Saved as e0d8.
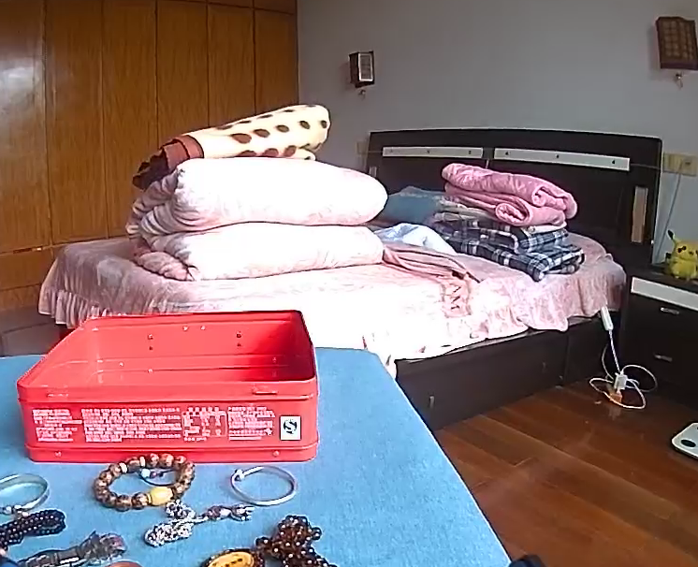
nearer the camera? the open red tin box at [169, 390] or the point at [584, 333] The open red tin box at [169, 390].
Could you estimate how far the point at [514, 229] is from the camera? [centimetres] 194 centimetres.
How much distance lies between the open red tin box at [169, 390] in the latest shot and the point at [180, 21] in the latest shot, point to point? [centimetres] 389 centimetres.
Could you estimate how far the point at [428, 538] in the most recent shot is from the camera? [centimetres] 34 centimetres.
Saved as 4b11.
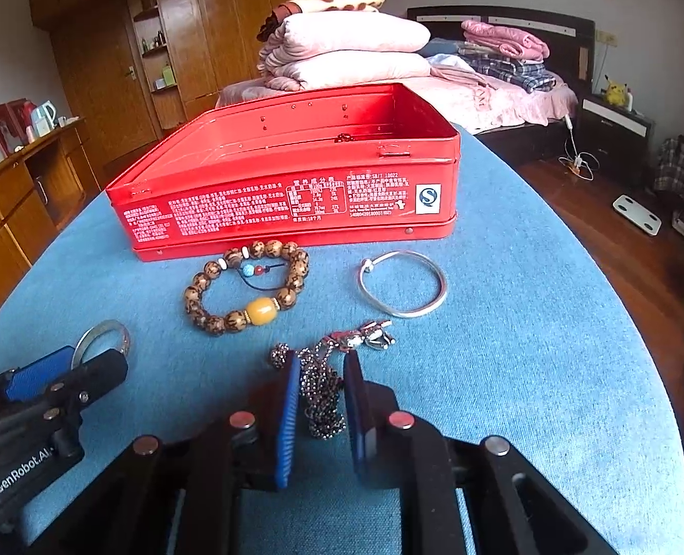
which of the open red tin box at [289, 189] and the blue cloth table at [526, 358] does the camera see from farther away The open red tin box.
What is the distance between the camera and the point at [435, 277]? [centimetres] 17 centimetres.
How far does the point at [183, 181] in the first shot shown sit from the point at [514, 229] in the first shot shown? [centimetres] 113 centimetres.
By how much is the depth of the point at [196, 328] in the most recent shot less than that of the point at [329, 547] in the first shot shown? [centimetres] 17 centimetres.
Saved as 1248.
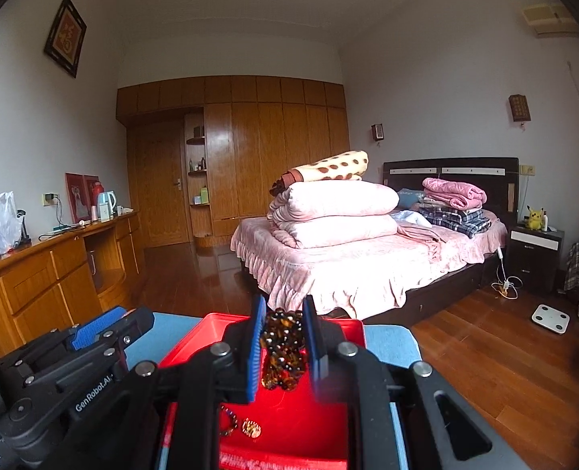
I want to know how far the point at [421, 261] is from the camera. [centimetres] 112 centimetres.
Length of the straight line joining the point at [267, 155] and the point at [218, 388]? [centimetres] 359 centimetres.
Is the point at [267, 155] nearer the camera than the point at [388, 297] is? No.
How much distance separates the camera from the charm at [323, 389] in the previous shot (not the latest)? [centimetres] 11 centimetres.
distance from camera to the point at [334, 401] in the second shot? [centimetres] 11 centimetres.
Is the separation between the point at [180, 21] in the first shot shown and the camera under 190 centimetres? No.
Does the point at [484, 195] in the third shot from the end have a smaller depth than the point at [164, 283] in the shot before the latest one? No.
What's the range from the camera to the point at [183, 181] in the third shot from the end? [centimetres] 136 centimetres.
